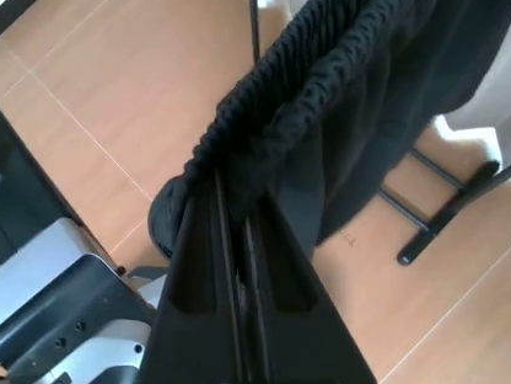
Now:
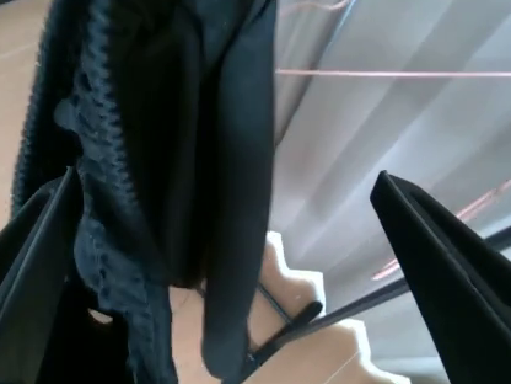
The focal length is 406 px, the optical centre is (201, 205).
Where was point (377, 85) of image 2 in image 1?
out of view
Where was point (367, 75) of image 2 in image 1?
out of view
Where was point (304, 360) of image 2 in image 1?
[485, 223]
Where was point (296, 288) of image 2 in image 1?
[464, 151]
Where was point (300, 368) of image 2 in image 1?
[482, 232]
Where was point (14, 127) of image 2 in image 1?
[137, 62]
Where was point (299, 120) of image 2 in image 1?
out of view
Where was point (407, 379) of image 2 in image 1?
out of view
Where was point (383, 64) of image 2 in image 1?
out of view
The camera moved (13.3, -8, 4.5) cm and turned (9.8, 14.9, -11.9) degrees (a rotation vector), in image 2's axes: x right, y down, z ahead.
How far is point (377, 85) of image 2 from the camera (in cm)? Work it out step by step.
Same point in image 1: out of view, so can't triangulate
Depth ≈ 74.2 cm
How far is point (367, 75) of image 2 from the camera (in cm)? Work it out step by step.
Same point in image 1: out of view, so can't triangulate
Depth ≈ 73.3 cm
